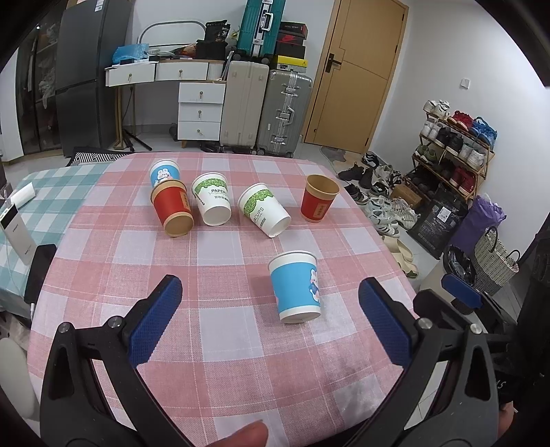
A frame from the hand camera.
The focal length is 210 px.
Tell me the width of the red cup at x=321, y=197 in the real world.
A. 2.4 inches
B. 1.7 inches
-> A. 2.4 inches
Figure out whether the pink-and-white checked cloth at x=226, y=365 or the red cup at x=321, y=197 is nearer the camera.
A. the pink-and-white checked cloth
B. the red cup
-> A. the pink-and-white checked cloth
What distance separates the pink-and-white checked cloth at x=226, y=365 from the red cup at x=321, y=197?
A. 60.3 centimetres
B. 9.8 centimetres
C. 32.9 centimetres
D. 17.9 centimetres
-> C. 32.9 centimetres
